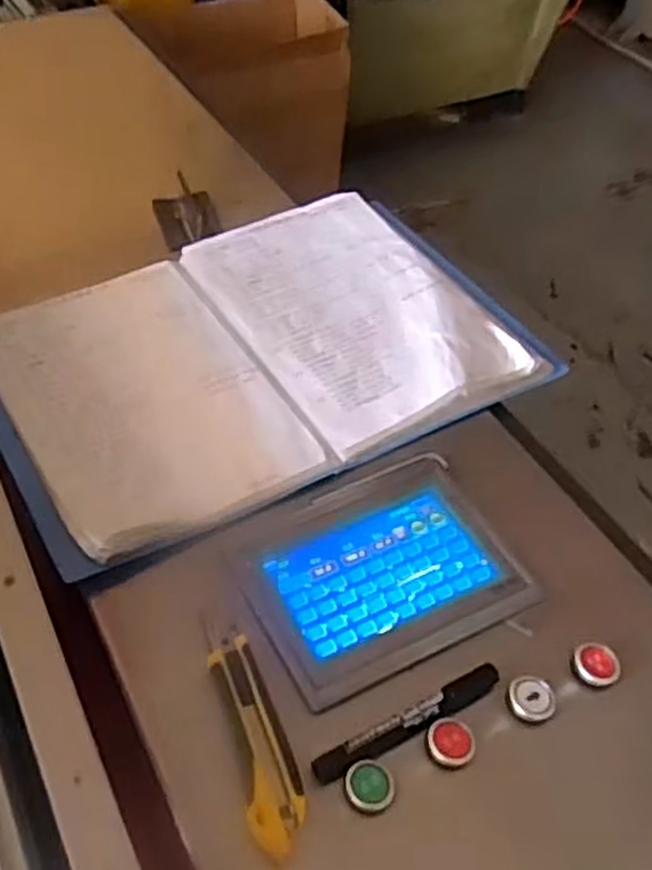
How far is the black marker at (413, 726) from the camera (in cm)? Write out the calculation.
Edge pixels: (313, 776), (498, 672)
Real span parallel to the image plane ≈ 13.5 cm
Span in pixels = √((498 - 313)² + (776 - 672)²) = 212 px
Focal length ≈ 800 px
Depth = focal length · real span / span in pixels = 800 · 13.5 / 212 = 50.9 cm
